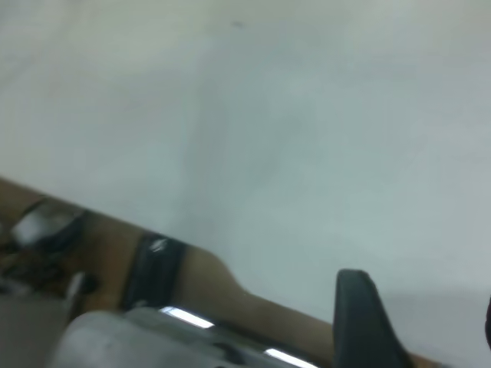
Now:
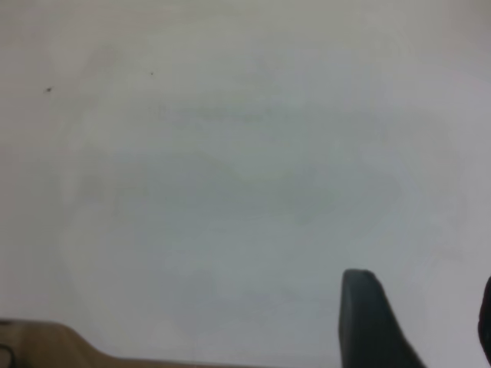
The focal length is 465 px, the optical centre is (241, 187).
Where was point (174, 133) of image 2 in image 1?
[340, 90]
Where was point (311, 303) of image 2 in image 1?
[450, 301]
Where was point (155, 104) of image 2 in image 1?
[325, 53]
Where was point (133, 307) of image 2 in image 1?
[273, 259]
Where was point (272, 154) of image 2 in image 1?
[445, 131]
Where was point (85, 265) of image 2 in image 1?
[236, 211]
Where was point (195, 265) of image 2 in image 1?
[336, 235]
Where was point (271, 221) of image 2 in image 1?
[426, 206]
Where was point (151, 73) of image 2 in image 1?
[327, 15]
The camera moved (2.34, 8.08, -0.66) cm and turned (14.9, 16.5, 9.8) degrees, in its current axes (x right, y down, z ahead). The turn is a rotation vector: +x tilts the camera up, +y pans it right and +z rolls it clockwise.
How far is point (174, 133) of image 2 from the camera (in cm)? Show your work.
Match in image 1: (340, 90)
Lens distortion: small
With the camera's turn undone = (340, 90) rotated by (-14.9, -16.5, -9.8) degrees = (197, 210)
Shift in y = 210 - 133 = 77 px
Pixels from centre = 210 - 187 = 23 px
Depth = (focal length · move down - pixels from centre · move ahead) / shift = (465 · 8.08 - 23 · (-0.66)) / 77 = (3757.2 - (-15.18)) / 77 = 3772.38 / 77 = 49.0 cm
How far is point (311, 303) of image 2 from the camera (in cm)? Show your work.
Match in image 1: (450, 301)
Lens distortion: small
With the camera's turn undone = (450, 301) rotated by (-14.9, -16.5, -9.8) degrees = (341, 396)
Shift in y = 396 - 303 = 93 px
Pixels from centre = 396 - 187 = 209 px
Depth = (focal length · move down - pixels from centre · move ahead) / shift = (465 · 8.08 - 209 · (-0.66)) / 93 = (3757.2 - (-137.94)) / 93 = 3895.14 / 93 = 41.9 cm
